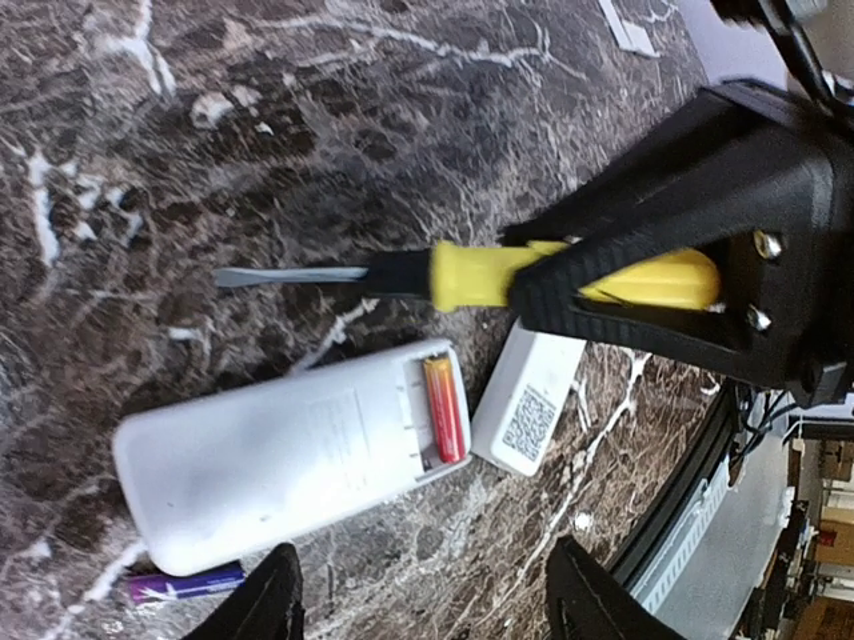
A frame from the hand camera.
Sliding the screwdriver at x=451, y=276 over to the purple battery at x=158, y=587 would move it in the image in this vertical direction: down.
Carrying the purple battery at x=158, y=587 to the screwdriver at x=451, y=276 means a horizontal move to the right in the frame.
